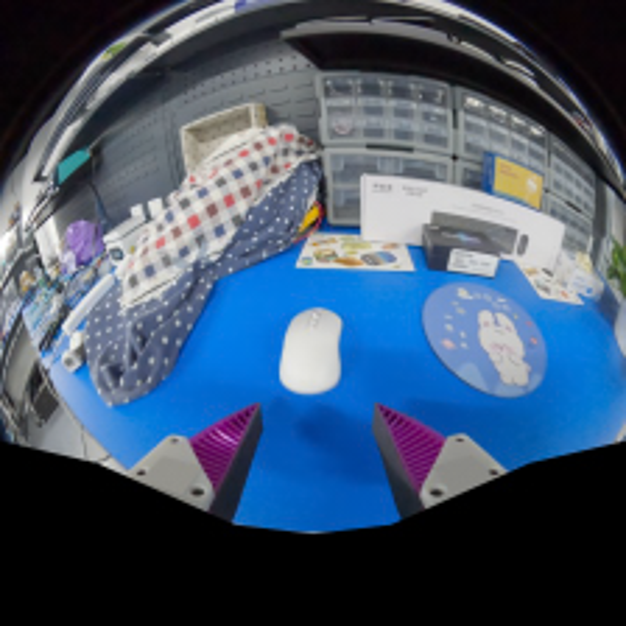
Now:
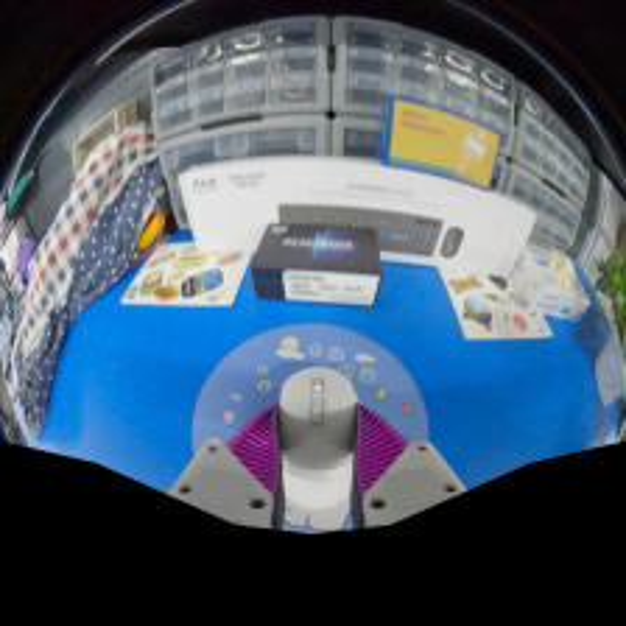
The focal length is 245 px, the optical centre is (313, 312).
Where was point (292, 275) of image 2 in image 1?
[456, 252]
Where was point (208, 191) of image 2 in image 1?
[384, 193]
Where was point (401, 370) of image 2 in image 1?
[519, 307]
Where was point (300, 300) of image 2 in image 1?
[455, 271]
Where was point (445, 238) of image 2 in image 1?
[519, 241]
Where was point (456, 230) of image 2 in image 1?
[525, 236]
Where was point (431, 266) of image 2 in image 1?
[511, 260]
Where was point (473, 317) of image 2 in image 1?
[541, 288]
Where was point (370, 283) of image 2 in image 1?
[494, 262]
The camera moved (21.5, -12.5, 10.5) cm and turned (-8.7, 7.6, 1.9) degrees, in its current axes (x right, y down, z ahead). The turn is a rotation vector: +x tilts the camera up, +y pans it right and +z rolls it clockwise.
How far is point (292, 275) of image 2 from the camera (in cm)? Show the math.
In image 1: (456, 252)
Lens distortion: too large to triangulate
Estimated depth ≈ 26.1 cm
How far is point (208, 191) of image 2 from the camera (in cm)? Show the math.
In image 1: (384, 193)
Lens distortion: too large to triangulate
Estimated depth ≈ 27.8 cm
